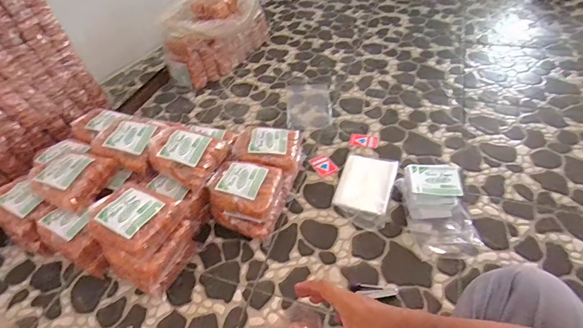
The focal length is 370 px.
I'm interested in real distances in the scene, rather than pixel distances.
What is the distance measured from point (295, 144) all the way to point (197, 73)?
22.87 inches

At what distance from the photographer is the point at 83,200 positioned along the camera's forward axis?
78.2 cm

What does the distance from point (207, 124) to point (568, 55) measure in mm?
1265

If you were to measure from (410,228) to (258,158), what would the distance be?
38.8 centimetres

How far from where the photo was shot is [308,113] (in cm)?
117.9

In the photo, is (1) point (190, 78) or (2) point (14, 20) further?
(1) point (190, 78)

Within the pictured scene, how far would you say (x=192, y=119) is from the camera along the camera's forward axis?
3.976 ft

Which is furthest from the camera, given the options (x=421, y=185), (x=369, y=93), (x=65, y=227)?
(x=369, y=93)

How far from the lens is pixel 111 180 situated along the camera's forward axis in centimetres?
84.9

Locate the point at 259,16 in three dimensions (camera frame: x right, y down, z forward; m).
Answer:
(-0.125, -0.573, 1.427)

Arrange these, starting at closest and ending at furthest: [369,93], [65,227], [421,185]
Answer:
[65,227] < [421,185] < [369,93]

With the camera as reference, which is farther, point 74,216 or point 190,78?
point 190,78

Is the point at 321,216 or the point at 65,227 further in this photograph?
the point at 321,216

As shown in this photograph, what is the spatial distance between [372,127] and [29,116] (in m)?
0.994

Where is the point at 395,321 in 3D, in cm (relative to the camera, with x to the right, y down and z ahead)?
(13.5, 20.5, 47.9)

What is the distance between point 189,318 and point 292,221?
0.312m

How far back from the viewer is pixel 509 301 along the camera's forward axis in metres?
0.490

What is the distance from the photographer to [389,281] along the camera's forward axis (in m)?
0.775

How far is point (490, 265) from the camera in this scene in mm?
774

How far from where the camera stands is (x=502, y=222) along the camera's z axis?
85.0cm

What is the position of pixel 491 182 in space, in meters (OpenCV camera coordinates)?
(0.509, 0.046, 0.933)

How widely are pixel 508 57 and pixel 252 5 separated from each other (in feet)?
3.139

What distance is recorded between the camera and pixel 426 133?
108.0cm
